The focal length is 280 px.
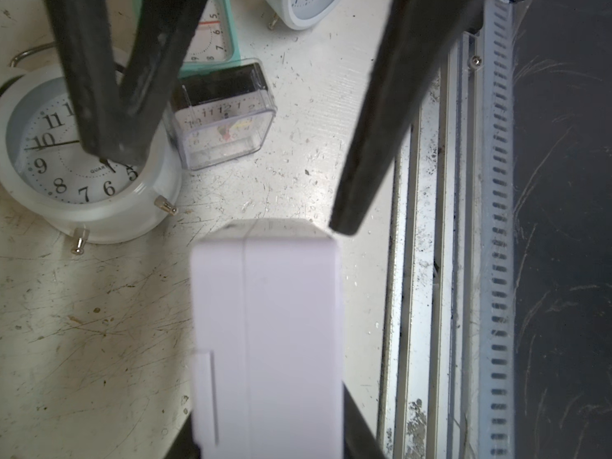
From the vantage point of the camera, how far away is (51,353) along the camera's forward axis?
14.4 centimetres

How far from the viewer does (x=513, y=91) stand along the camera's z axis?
0.307 meters

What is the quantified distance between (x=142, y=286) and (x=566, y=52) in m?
0.482

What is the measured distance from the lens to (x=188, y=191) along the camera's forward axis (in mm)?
184

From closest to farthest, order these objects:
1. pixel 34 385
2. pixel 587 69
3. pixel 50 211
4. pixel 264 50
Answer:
pixel 50 211, pixel 34 385, pixel 264 50, pixel 587 69

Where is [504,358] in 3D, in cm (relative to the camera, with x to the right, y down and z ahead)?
(16.8, 10.4, 25.6)

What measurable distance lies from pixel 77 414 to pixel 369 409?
194 mm

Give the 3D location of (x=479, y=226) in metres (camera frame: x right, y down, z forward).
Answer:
(0.154, -0.002, 0.267)

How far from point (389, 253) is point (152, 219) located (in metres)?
0.182

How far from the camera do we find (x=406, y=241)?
0.796ft

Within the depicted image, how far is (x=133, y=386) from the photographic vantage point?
157 millimetres

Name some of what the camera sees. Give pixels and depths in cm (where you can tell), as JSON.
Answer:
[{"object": "round white twin-bell clock", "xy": [82, 168], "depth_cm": 13.1}, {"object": "lilac square clock", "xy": [267, 330]}]

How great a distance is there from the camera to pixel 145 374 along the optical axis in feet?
0.526

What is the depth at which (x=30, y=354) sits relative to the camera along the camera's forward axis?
140 mm

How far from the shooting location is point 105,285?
0.519 feet

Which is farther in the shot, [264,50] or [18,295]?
[264,50]

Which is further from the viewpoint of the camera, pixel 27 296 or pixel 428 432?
pixel 428 432

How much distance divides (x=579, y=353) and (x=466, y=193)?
7.10 inches
